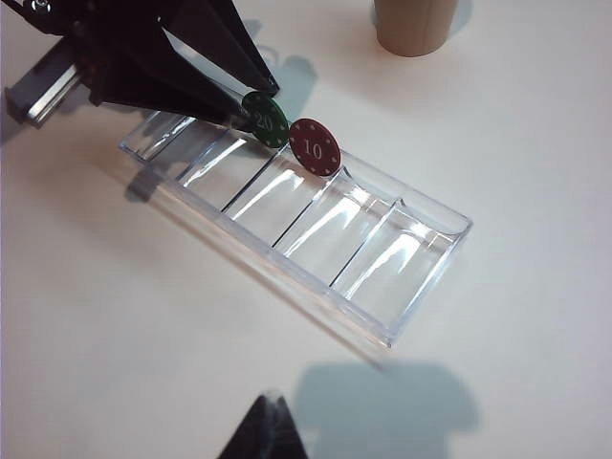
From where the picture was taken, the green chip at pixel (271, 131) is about 10.8 in away.
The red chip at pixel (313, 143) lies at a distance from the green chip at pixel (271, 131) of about 1.4 in.
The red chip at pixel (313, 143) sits 10.1 in from the camera.
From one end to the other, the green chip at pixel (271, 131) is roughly 1.5 in.
